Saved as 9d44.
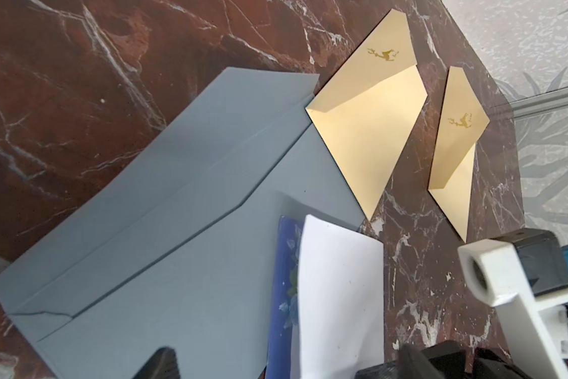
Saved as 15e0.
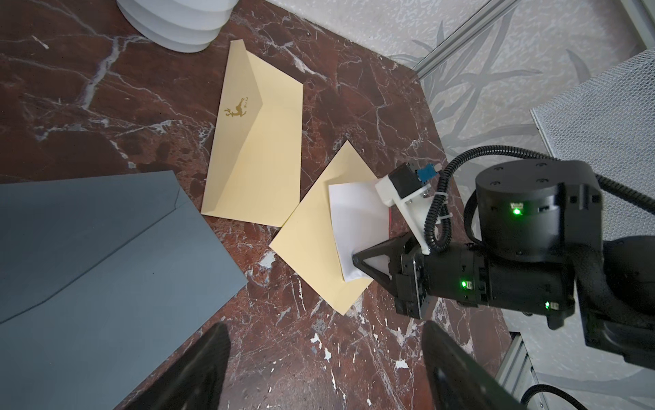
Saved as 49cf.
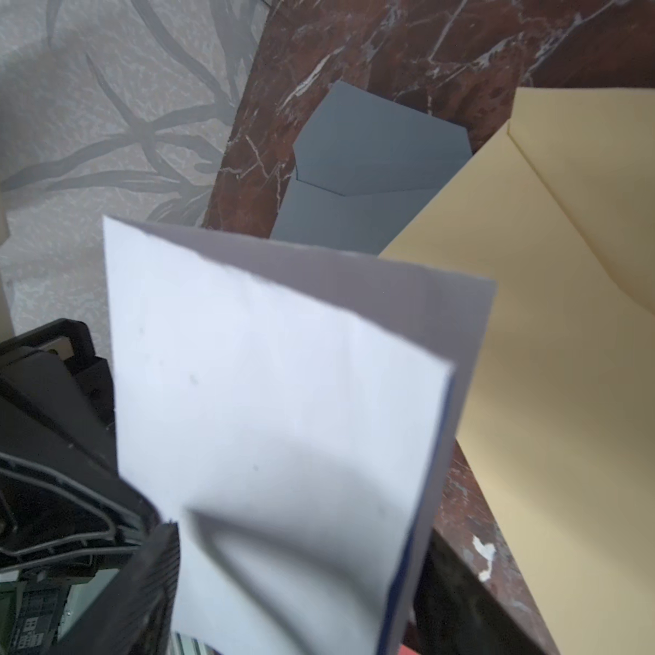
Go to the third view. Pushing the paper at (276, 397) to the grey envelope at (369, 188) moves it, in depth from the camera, farther
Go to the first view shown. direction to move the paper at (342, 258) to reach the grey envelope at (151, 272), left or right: left
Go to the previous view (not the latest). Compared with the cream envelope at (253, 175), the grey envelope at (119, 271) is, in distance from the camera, closer.
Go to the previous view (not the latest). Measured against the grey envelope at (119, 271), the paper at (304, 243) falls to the right in the image.
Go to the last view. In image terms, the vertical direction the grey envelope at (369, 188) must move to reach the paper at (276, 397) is down.
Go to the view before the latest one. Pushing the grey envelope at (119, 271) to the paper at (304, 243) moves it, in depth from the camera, farther
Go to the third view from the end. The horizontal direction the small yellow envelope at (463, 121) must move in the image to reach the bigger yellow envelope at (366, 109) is left.
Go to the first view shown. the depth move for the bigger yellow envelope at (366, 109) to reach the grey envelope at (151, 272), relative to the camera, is closer
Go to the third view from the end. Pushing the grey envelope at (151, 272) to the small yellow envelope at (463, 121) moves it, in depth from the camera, farther
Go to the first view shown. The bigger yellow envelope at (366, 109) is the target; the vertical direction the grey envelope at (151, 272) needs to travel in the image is up.
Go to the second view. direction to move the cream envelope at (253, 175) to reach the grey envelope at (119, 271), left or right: left
